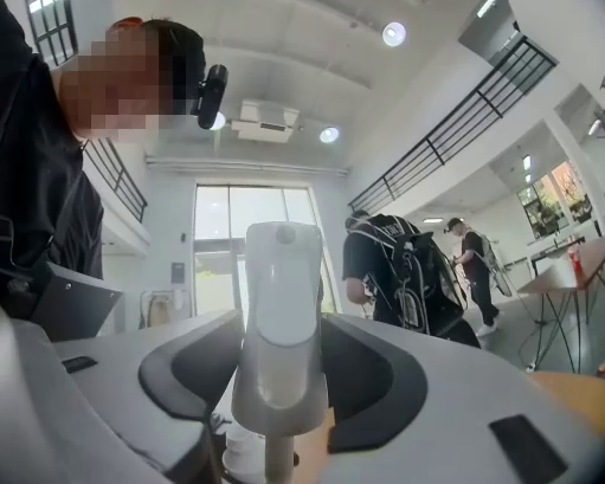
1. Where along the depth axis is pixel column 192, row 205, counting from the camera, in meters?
4.151 m.
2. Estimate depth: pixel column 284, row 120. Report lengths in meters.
3.903 m.
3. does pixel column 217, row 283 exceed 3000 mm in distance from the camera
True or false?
True.
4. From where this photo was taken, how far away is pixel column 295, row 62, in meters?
3.155 m.
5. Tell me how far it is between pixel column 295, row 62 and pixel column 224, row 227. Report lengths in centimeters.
477.7 cm.
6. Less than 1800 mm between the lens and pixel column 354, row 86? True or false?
False.
